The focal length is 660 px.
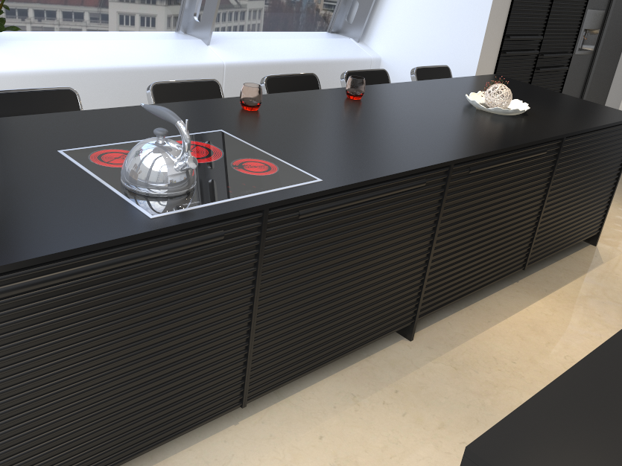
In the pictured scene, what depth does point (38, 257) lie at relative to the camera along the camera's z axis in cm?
150

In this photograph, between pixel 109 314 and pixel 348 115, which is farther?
pixel 348 115

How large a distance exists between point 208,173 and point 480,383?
1.45 metres

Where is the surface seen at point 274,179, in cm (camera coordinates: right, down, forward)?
(-12, -17, 213)

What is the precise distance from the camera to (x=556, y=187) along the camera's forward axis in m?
3.40

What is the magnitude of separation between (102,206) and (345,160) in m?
0.94

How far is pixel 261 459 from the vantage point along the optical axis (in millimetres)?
2195

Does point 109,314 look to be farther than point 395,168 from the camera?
No

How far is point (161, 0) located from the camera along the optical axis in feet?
15.3

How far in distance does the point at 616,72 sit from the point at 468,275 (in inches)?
188

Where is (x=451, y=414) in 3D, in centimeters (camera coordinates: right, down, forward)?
(53, 69, 252)

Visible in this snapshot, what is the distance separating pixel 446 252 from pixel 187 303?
1.35 meters

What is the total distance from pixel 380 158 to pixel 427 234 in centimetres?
41

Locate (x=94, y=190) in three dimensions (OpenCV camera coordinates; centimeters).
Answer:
(-61, -12, 187)

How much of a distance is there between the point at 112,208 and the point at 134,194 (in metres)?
0.11

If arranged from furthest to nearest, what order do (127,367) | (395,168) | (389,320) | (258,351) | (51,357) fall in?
(389,320)
(395,168)
(258,351)
(127,367)
(51,357)

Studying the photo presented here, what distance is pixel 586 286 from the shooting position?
12.0ft

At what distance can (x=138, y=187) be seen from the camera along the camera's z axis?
189 cm

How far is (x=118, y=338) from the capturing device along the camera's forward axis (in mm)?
1776

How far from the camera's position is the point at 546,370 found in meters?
2.87

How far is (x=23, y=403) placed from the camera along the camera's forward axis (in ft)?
5.40

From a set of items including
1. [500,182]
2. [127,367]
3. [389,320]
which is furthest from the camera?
[500,182]

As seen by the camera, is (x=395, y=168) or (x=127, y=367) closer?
(x=127, y=367)
